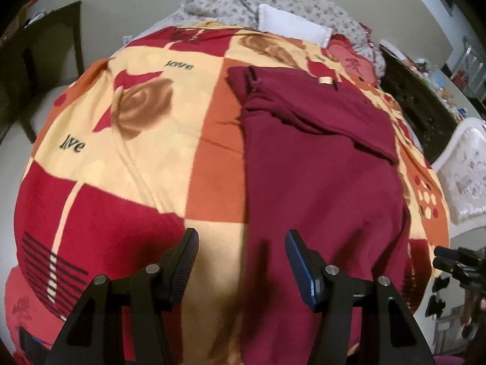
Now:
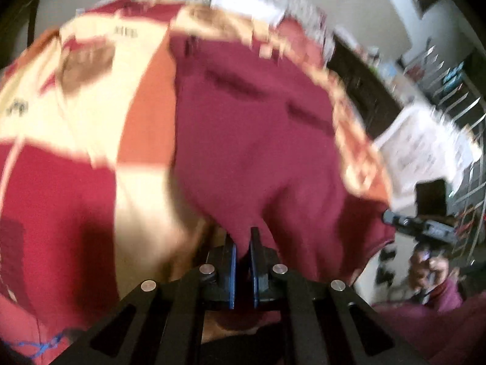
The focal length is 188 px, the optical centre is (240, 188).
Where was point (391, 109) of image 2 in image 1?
[446, 125]
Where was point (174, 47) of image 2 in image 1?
[234, 82]
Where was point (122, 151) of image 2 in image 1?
[190, 200]
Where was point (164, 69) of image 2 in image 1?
[227, 107]
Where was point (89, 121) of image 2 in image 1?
[152, 166]
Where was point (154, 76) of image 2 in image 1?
[217, 115]
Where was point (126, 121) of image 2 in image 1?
[192, 167]
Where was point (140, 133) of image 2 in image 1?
[208, 181]
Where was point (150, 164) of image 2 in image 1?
[220, 215]
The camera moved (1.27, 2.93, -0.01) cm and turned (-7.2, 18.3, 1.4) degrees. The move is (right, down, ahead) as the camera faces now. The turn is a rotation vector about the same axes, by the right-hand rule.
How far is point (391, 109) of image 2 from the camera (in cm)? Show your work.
Same point in image 1: (446, 125)
Lens distortion: too large to triangulate
Estimated depth ~ 85.9 cm
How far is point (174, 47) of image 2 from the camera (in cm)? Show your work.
Same point in image 1: (234, 82)
Lens distortion: too large to triangulate
Estimated depth ~ 24.0 cm
